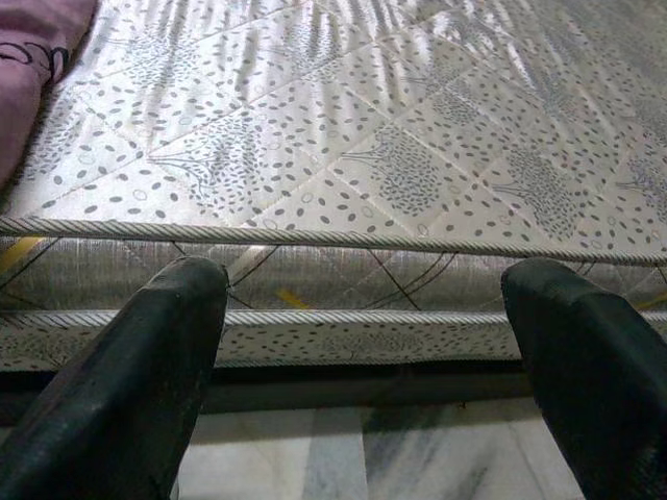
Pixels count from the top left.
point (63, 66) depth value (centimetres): 34
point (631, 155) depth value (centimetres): 49
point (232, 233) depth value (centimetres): 30
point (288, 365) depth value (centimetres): 47
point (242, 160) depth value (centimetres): 34
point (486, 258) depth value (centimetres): 36
